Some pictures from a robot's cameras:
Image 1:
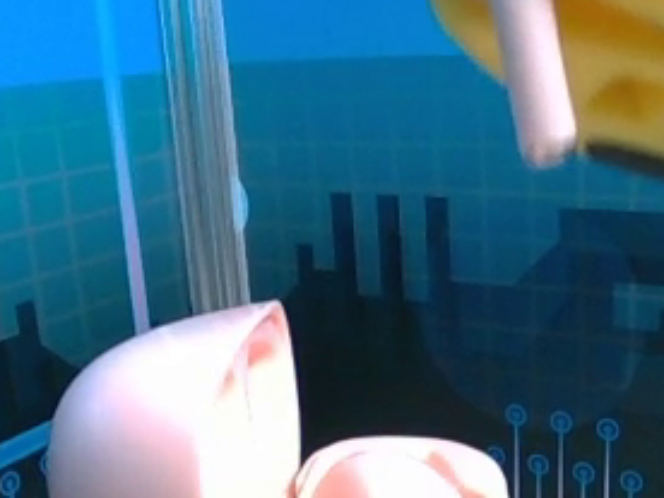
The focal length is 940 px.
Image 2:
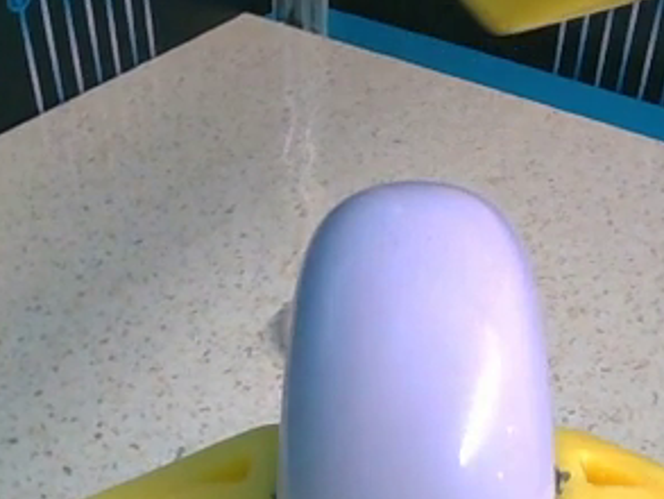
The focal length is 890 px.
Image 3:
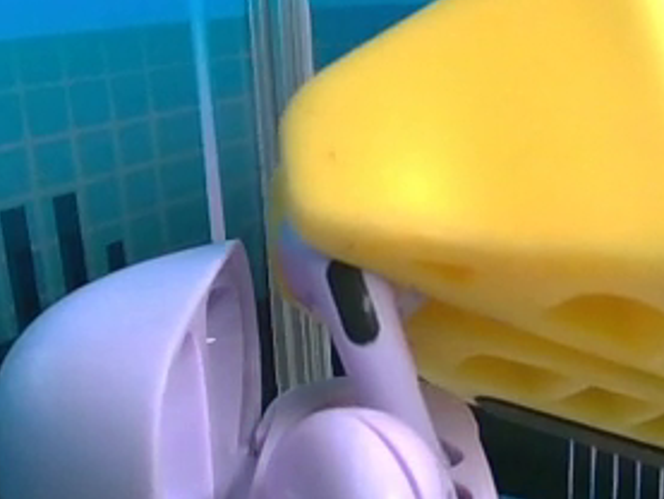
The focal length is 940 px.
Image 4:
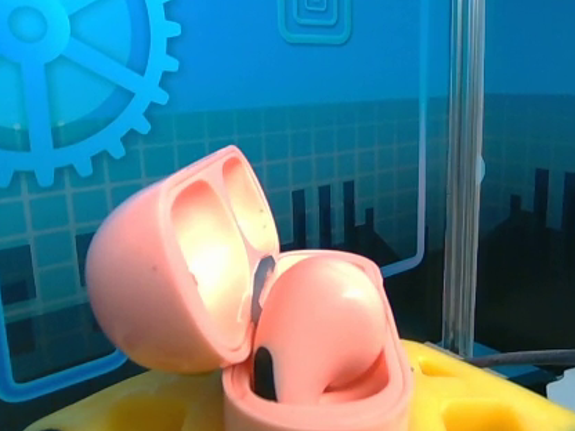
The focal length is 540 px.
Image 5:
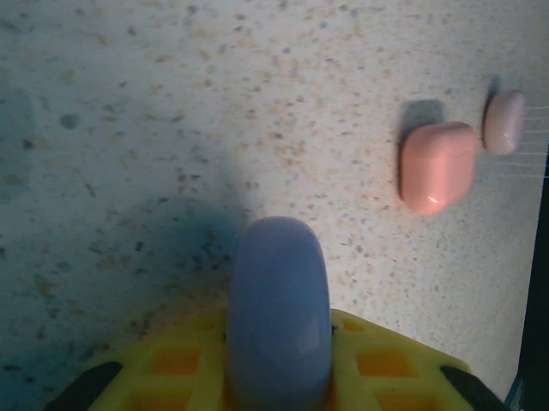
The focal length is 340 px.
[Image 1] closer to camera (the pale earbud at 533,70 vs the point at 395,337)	the pale earbud at 533,70
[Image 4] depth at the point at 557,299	77 centimetres
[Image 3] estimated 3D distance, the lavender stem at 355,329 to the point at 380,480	2 centimetres
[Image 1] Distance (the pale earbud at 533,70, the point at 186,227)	74 centimetres
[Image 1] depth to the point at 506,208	69 centimetres
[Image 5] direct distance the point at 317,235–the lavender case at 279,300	7 centimetres
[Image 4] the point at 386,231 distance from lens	79 centimetres
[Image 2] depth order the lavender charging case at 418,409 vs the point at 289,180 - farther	the point at 289,180
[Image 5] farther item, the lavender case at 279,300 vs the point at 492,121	the point at 492,121
